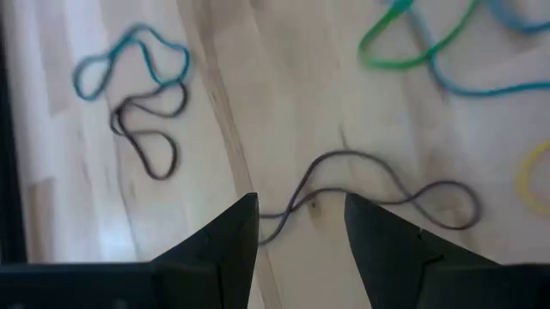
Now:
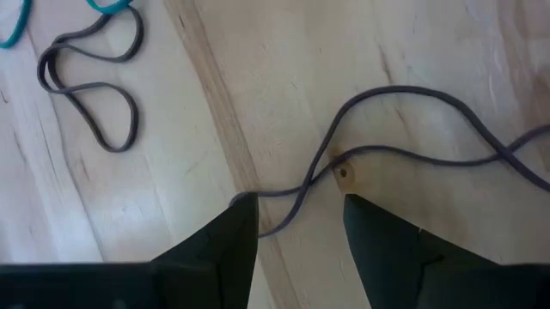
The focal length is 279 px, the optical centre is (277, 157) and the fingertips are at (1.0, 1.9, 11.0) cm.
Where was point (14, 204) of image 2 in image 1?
[74, 214]
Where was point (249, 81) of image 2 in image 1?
[255, 140]
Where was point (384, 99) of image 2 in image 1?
[341, 158]
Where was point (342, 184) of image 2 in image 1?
[312, 212]
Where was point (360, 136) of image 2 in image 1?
[325, 181]
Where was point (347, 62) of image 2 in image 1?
[319, 132]
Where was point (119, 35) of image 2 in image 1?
[169, 100]
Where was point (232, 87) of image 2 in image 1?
[244, 142]
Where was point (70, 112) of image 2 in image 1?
[127, 150]
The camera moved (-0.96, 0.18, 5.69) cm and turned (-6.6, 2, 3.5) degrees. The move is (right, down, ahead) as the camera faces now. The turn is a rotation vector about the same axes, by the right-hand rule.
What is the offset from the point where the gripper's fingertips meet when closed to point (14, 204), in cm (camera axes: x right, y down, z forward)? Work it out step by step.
In image 1: (74, 214)
Lens distortion: small
With the camera's turn undone = (74, 214) rotated by (6.6, -2, -3.5) degrees = (66, 195)
Shift in x = 66 - 14 = 52 px
Pixels from centre = 66 - 277 = -211 px
Depth = (focal length · move right - pixels from centre · move ahead) / shift = (279 · (-0.96) - (-211) · 5.69) / 52 = (-267.84 - (-1200.59)) / 52 = 932.75 / 52 = 17.9 cm
Right of the camera ≈ -17.1 cm
Down from the camera ≈ 3.1 cm
Offset = (right, down, depth) - fingertips = (-17.1, 3.1, 17.9) - (1.0, 1.9, 11.0) = (-18.1, 1.2, 6.9) cm
Is that point where the fingertips would close? no
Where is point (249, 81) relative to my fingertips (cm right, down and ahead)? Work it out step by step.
In image 1: (255, 140)
Lens distortion: small
With the camera's turn undone = (255, 140) rotated by (6.6, -2, -3.5) degrees = (243, 109)
Shift in y = 109 - 81 = 28 px
Pixels from centre = 109 - 157 = -48 px
Depth = (focal length · move down - pixels from centre · move ahead) / shift = (279 · 0.18 - (-48) · 5.69) / 28 = (50.22 - (-273.12)) / 28 = 323.34 / 28 = 11.5 cm
Right of the camera = (x - centre x) · depth / focal length = (249 - 277) · 11.5 / 279 = -1.2 cm
Down from the camera = (y - centre y) · depth / focal length = (81 - 157) · 11.5 / 279 = -3.1 cm
Offset = (right, down, depth) - fingertips = (-1.2, -3.1, 11.5) - (1.0, 1.9, 11.0) = (-2.2, -5.0, 0.5) cm
Is that point where the fingertips would close? no
